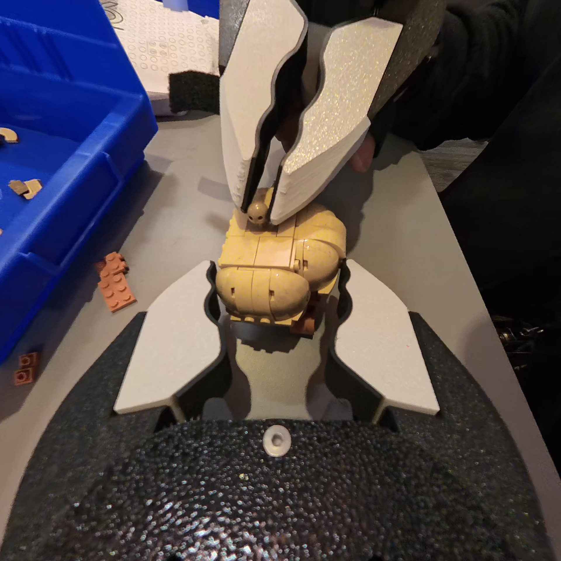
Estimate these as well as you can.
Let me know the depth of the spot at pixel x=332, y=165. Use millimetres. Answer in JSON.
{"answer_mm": 99}
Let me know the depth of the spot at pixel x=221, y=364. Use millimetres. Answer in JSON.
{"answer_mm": 70}
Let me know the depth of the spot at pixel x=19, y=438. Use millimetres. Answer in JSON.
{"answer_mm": 124}
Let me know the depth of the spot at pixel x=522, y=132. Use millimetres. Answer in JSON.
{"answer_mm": 185}
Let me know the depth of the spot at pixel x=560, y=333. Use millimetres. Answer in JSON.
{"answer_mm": 158}
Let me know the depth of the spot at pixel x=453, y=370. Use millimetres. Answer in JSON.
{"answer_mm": 68}
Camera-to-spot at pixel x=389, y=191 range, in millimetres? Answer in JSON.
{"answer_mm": 234}
